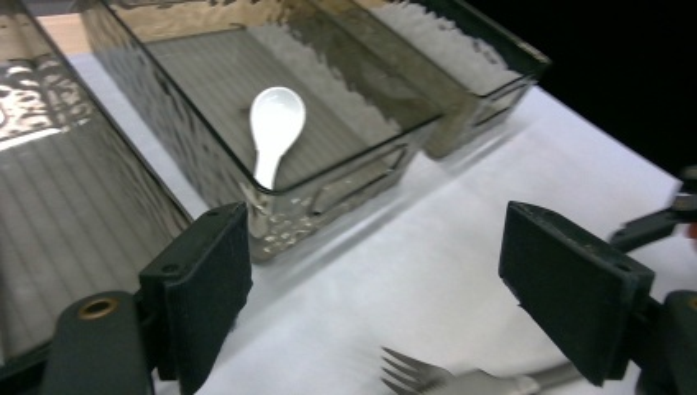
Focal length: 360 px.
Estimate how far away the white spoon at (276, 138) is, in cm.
27.6
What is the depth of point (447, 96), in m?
0.298
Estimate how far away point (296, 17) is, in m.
0.323
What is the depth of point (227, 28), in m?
0.376
